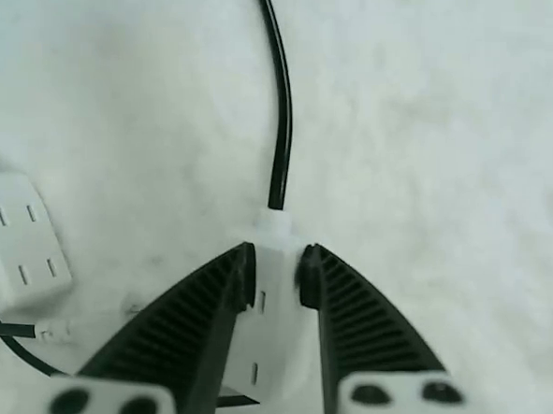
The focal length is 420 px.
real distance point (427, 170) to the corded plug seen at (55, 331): 5.8 inches.
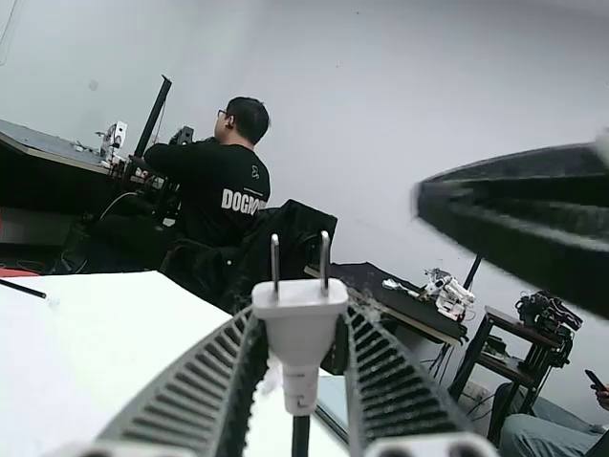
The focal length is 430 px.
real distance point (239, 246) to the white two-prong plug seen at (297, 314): 63.6 inches.
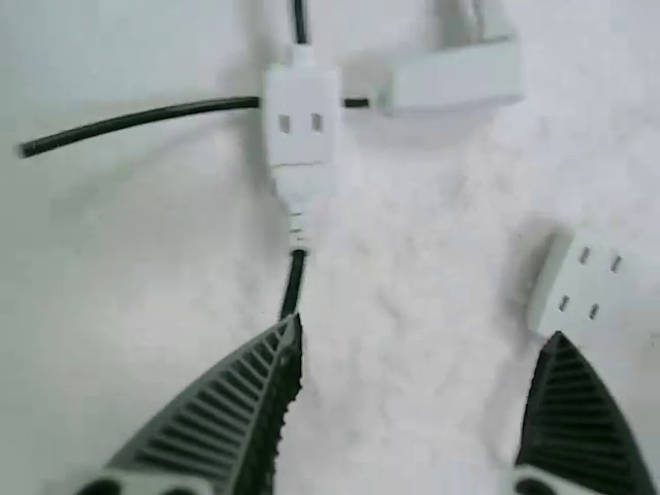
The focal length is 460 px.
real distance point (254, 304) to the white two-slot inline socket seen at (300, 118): 3.6 inches.
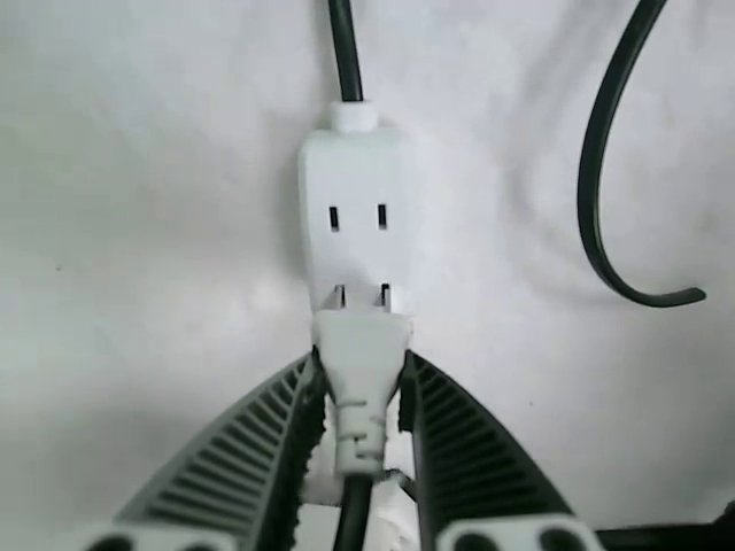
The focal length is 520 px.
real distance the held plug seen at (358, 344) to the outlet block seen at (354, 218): 1.2 inches.
